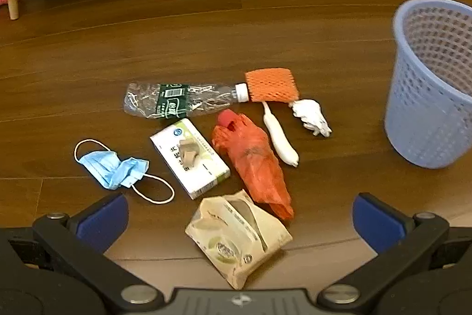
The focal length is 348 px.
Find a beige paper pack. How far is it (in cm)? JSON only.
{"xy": [239, 240], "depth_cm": 41.1}
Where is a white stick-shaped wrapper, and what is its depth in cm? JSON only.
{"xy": [280, 135], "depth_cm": 57.1}
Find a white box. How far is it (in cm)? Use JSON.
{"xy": [202, 174], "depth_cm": 51.6}
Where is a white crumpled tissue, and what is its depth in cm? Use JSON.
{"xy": [311, 116], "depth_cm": 57.2}
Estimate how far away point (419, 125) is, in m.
0.46
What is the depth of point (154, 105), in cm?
60.3
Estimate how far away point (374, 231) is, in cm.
11.5
